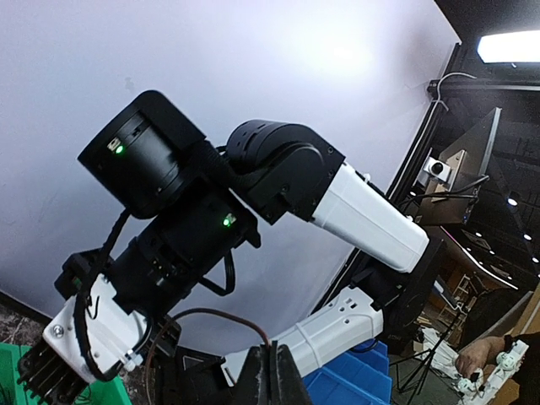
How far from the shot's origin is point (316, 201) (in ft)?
0.691

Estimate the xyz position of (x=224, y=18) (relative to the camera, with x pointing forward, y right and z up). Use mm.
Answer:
(382, -59, 284)

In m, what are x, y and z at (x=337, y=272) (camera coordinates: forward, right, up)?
(0.581, 0.157, -0.144)

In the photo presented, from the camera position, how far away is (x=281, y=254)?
524 millimetres

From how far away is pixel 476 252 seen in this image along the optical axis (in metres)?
3.705

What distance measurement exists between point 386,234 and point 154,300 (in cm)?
21.3

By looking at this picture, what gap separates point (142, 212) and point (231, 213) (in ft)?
0.193

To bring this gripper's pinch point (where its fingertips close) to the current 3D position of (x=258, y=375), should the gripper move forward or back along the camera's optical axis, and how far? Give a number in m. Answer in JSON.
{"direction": "back", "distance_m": 0.021}

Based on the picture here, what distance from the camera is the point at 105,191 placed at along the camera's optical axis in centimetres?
39.7

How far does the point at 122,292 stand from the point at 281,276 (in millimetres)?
393

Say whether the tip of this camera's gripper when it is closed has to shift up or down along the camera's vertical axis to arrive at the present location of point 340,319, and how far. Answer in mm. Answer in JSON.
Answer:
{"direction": "down", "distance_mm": 77}

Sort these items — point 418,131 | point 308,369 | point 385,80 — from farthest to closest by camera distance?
point 418,131, point 385,80, point 308,369

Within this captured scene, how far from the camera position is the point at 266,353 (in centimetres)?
8.5

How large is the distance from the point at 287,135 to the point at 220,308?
0.419 meters

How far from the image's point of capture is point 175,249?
18.3 centimetres

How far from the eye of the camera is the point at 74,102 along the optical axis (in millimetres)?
348

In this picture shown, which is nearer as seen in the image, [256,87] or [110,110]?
[110,110]

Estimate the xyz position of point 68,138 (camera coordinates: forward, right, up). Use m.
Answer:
(0.359, -0.290, 0.097)

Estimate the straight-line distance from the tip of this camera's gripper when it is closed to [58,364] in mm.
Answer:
106

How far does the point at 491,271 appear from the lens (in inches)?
131.50

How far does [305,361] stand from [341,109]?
0.404m

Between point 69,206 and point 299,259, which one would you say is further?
point 299,259

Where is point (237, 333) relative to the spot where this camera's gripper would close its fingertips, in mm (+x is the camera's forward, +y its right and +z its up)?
(460, -54, -212)

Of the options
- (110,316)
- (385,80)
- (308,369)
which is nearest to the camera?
(110,316)

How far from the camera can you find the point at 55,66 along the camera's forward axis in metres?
0.322

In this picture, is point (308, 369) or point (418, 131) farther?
point (418, 131)

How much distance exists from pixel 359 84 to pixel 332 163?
35.4cm
